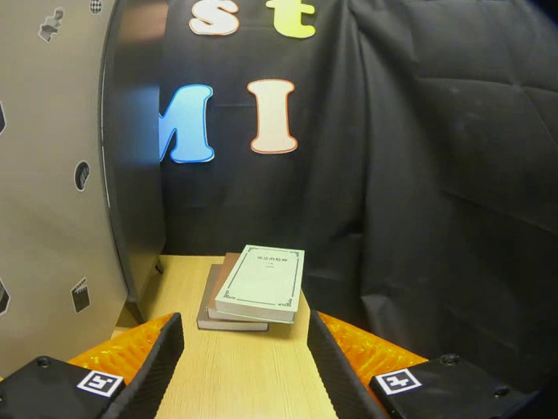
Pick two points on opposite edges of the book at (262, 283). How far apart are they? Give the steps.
True span ≈ 16.1 cm
Opposite edges: (227, 280), (300, 287)
Span in the image = √((300 − 227)² + (287 − 280)²) = 73 px
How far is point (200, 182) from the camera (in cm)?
82.3
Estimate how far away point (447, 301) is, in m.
0.516
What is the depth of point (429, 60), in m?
0.458
